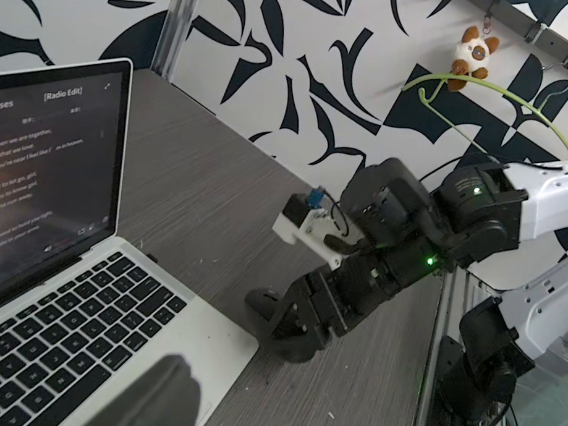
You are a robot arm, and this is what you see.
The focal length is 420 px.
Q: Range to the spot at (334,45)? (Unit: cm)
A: 78.6 cm
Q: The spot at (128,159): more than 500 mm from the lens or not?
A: yes
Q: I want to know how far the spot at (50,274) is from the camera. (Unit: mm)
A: 502 mm
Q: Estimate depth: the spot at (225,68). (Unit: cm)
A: 92.4 cm
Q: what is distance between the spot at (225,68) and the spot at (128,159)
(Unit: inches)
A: 13.4 in
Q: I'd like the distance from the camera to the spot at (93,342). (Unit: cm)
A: 47.0 cm
